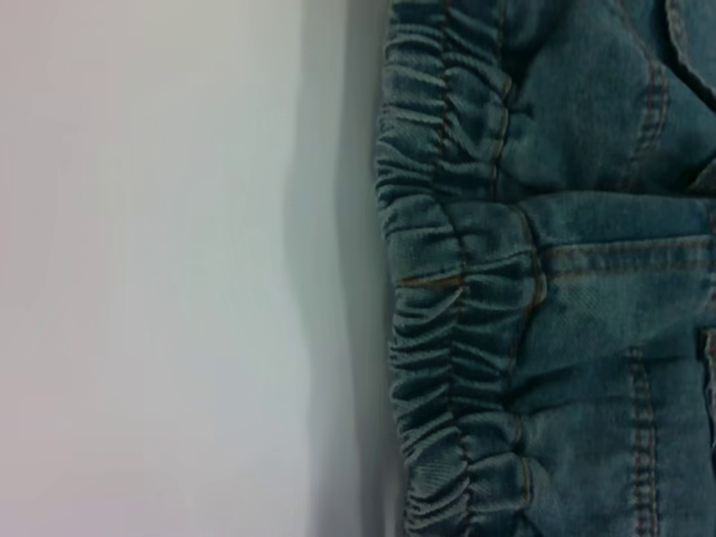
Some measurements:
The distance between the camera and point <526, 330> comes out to 8 inches.
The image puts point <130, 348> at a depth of 6 inches.
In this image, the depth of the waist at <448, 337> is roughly 7 inches.
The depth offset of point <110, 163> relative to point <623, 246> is -2 inches.
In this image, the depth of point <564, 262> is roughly 8 inches.
